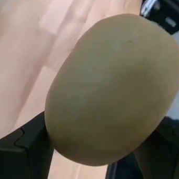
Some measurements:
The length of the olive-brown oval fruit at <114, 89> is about 66mm.
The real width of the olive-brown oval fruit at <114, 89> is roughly 46mm.
